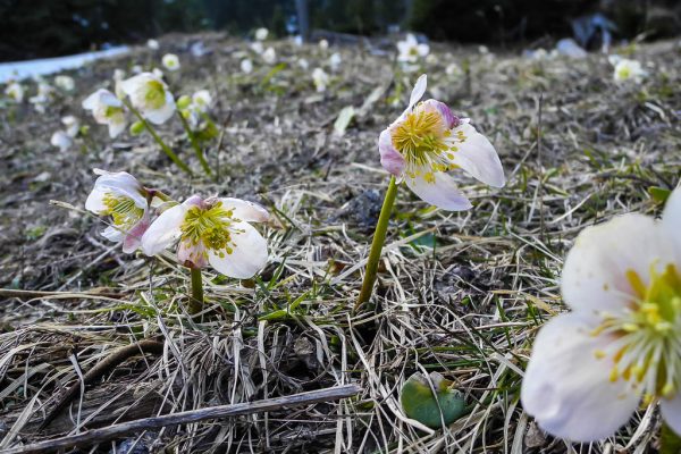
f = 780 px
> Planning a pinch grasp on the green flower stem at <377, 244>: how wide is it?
0.5 centimeters
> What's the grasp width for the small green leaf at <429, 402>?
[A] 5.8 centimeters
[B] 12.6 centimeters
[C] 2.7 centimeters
C
